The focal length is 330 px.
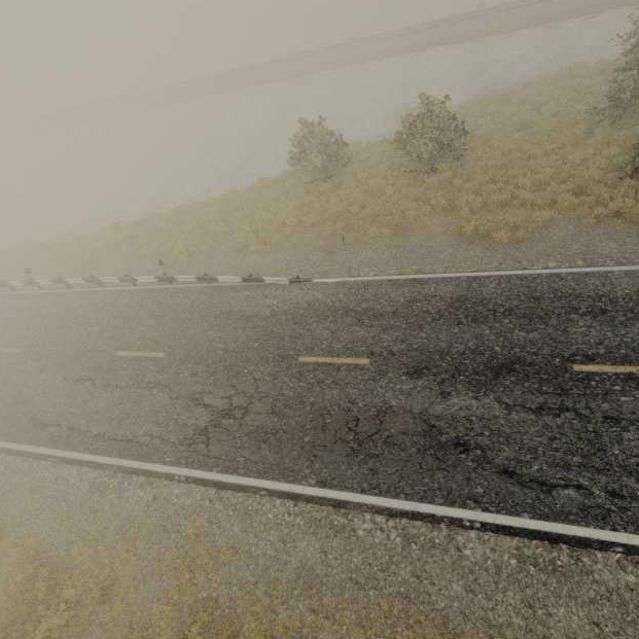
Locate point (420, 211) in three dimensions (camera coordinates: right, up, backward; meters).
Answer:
(4.28, 4.60, -13.97)

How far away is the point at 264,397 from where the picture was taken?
9.89 metres

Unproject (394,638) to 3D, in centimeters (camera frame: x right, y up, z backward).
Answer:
(142, -605, -630)

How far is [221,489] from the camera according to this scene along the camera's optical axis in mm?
8726

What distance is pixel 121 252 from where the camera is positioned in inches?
706

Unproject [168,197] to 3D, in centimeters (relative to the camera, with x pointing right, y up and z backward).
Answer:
(-1017, 822, -2206)

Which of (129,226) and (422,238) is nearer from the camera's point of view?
(422,238)

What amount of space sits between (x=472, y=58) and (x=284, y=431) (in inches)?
1207

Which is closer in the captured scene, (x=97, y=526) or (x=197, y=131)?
(x=97, y=526)

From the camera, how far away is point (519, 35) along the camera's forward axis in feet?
84.3

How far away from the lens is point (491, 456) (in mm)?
7603

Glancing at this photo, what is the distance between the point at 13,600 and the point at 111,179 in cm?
2817

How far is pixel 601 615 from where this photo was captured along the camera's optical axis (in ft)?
19.3

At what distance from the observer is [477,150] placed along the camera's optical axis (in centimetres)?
1559

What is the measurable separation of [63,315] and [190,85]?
34.3m

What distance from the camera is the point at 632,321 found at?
8.76 m

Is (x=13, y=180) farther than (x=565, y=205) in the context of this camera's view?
Yes

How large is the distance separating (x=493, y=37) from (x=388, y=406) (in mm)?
33325

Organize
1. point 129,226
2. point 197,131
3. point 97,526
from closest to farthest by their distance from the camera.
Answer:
point 97,526
point 129,226
point 197,131

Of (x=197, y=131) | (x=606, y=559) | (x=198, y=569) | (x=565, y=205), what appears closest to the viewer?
(x=606, y=559)

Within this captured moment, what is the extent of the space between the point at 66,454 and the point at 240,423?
585 cm
